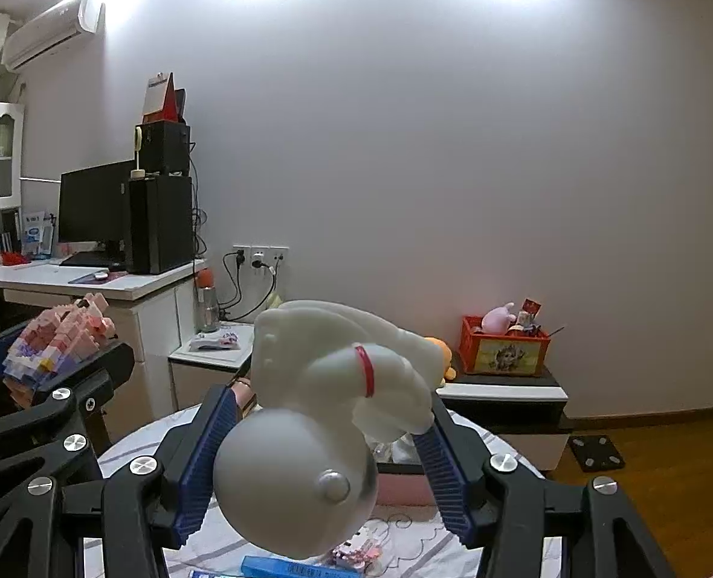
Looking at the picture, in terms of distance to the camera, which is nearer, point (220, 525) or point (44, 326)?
point (44, 326)

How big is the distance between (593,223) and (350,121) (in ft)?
3.555

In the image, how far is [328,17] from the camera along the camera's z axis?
1.229 m

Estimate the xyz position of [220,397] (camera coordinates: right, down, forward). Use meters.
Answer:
(-0.040, 0.032, 0.101)

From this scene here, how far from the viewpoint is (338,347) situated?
0.095 m

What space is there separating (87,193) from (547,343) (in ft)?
6.640

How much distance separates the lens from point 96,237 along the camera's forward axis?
4.483ft

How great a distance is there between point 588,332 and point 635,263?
0.392 meters

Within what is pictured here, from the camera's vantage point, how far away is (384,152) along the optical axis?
1.354m

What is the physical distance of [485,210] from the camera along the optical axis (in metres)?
1.370

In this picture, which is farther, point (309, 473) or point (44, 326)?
point (44, 326)

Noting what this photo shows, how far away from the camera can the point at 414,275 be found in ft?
4.776

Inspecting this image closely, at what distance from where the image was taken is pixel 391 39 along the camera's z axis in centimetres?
123.5

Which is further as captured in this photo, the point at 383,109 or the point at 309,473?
the point at 383,109

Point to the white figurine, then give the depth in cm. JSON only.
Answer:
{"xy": [322, 405], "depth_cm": 8.8}

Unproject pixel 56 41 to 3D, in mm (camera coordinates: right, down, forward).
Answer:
(-1620, -1432, 1212)

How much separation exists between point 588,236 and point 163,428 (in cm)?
160.2

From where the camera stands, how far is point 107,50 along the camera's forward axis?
132.2cm
